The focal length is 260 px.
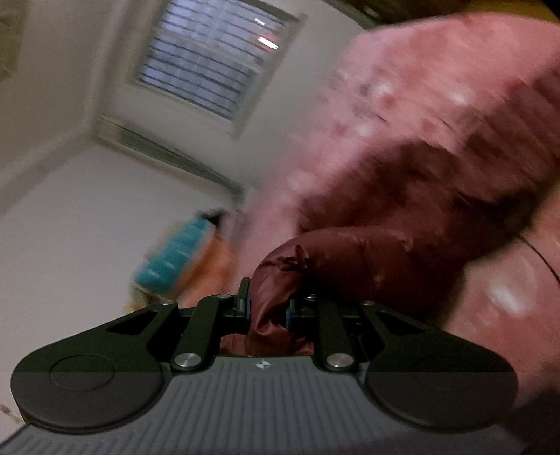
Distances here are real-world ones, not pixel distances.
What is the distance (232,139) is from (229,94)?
501mm

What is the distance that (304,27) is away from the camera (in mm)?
1834

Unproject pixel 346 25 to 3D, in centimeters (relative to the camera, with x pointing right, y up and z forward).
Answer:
(57.8, 186.8, 178.0)

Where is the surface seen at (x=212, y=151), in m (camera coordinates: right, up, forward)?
(-0.771, 0.836, 2.659)

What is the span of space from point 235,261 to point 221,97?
1845 millimetres

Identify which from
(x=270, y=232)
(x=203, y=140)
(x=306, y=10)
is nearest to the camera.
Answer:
(x=270, y=232)

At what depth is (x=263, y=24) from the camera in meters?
1.928

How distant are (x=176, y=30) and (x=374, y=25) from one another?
197.5 centimetres

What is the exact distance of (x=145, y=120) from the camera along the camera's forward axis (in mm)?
2439

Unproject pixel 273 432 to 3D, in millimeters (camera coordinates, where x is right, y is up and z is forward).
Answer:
(-2, -40, 39)

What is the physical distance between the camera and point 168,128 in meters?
2.513

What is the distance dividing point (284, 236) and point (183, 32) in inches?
102.14

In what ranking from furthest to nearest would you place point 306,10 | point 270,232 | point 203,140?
point 203,140, point 306,10, point 270,232

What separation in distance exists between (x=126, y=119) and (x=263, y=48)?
1.718 meters

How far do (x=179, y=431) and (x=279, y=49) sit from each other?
2684 millimetres

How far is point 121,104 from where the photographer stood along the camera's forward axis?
228.5 centimetres

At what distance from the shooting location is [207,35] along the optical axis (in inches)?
79.81

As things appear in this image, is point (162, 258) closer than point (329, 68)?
Yes

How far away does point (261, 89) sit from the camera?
2304mm

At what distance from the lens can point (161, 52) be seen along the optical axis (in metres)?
2.090

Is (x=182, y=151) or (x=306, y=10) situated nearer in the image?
(x=306, y=10)

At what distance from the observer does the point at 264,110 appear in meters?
2.365
